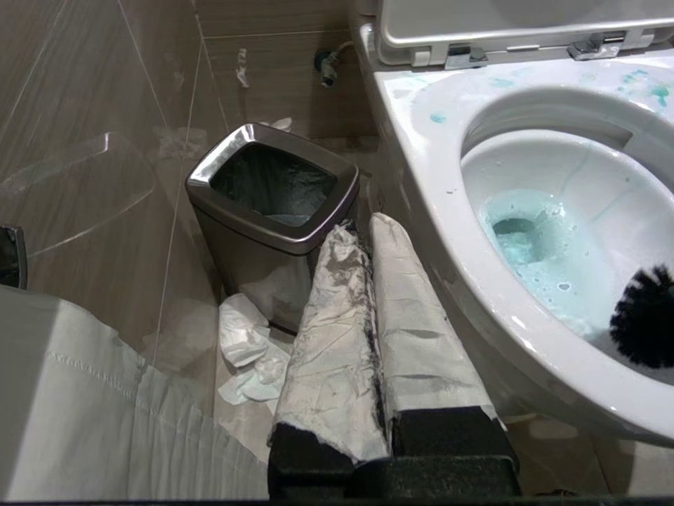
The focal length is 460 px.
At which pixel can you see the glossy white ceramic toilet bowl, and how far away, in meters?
[572,393], 0.382 meters

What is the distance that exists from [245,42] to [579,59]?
2.058 feet

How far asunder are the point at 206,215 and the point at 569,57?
1.759 ft

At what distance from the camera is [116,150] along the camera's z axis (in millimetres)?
476

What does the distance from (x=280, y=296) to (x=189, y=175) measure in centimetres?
23.8

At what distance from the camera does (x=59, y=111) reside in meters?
0.371

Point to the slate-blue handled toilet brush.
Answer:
(670,324)

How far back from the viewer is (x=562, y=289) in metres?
0.617

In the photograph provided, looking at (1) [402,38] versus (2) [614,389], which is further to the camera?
(1) [402,38]

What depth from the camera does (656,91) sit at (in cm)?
58.2

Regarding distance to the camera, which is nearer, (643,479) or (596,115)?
(596,115)

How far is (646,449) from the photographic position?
73.3 cm

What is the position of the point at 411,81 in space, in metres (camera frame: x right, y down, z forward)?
(0.093, -0.218, 0.590)

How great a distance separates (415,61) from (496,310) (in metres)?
0.348

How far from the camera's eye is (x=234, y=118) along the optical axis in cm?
108.5

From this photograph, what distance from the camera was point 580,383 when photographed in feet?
1.230

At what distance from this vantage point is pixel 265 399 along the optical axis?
78.1 cm

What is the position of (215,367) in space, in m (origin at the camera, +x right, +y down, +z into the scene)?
(-0.218, 0.203, 0.800)

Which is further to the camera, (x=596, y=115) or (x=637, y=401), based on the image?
(x=596, y=115)
